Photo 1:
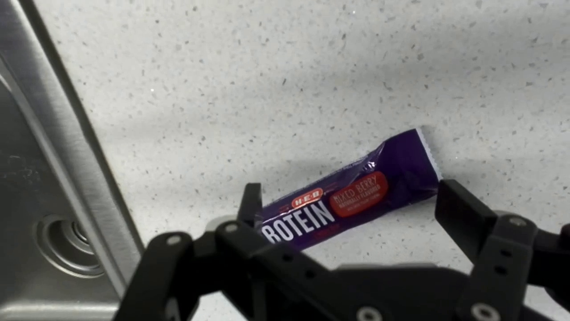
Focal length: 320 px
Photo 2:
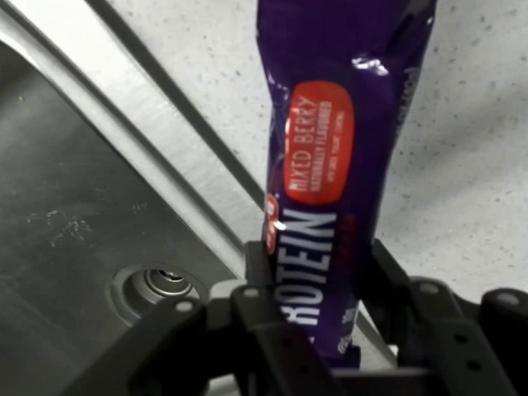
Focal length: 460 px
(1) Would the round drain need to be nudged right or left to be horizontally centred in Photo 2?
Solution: Right.
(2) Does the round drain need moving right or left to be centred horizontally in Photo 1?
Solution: Right.
